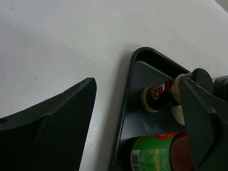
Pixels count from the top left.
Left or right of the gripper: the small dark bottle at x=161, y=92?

right

